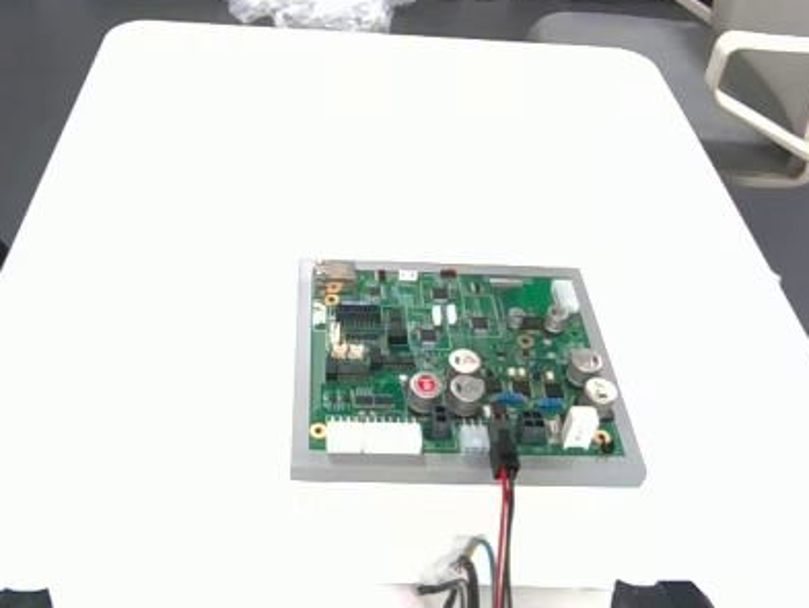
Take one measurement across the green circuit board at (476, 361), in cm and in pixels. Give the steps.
Actual span ≈ 16.1 cm
Opposite edges: (311, 356), (566, 364)
Apparent span = √((566 - 311)² + (364 - 356)²) = 255 px
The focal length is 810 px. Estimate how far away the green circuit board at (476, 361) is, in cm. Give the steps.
Depth = focal length × actual span / apparent span = 810 × 16.1 / 255 = 51.1 cm
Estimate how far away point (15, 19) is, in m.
2.381
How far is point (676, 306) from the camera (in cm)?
76.7
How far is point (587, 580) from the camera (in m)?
0.552
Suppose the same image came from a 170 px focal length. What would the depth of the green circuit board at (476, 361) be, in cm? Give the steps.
Depth = focal length × actual span / apparent span = 170 × 16.1 / 255 = 10.7 cm
